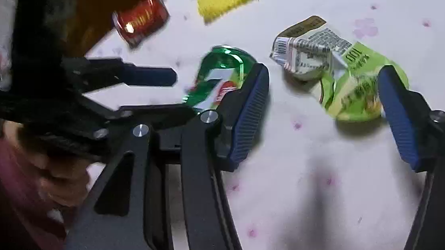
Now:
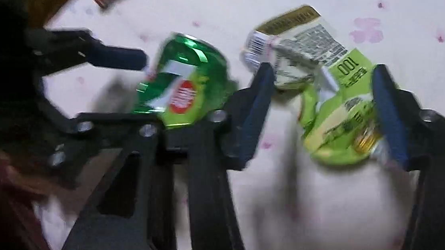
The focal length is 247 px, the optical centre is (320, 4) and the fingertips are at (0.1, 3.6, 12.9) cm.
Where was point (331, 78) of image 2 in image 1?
[341, 59]
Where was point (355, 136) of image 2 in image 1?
[366, 102]
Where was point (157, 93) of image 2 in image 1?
[202, 98]
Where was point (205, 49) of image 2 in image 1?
[239, 54]
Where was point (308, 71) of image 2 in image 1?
[323, 60]
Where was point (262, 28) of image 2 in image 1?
[283, 34]
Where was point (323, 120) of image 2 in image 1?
[339, 90]
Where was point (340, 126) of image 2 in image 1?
[353, 93]
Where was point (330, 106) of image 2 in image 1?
[344, 80]
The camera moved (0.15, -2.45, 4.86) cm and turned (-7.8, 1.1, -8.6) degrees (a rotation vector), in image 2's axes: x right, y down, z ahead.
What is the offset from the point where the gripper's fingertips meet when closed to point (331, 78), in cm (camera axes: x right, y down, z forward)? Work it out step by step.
Same point in image 1: (341, 59)
Lens distortion: small
Without the rotation = (341, 59) rotated by (7.8, -1.1, 8.6) degrees = (330, 27)
Parallax in y = 27 − 78 = -51 px
Pixels from centre = 27 − 4 = 23 px
Depth = (focal length × move down − pixels from centre × move ahead) / parallax = (247 × (-2.45) − 23 × 4.86) / (-51) = (-605.15 − 111.78) / (-51) = -716.93 / (-51) = 14.1 cm
Right of the camera = (x − centre x) × depth / focal length = (331 − 320) × 14.1 / 247 = 0.6 cm
Down from the camera = (y − centre y) × depth / focal length = (78 − 4) × 14.1 / 247 = 4.2 cm
Offset = (right, down, depth) − fingertips = (0.6, 4.2, 14.1) − (0.1, 3.6, 12.9) = (0.5, 0.6, 1.2) cm
Between the fingers? maybe
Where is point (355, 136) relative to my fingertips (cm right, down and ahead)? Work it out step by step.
Same point in image 1: (366, 102)
Lens distortion: too large to triangulate
Depth ≈ 12.0 cm
Right of the camera ≈ 1.9 cm
Down from the camera ≈ 7.2 cm
Offset = (right, down, depth) − fingertips = (1.9, 7.2, 12.0) − (0.1, 3.6, 12.9) = (1.8, 3.6, -0.9) cm
Between the fingers? no
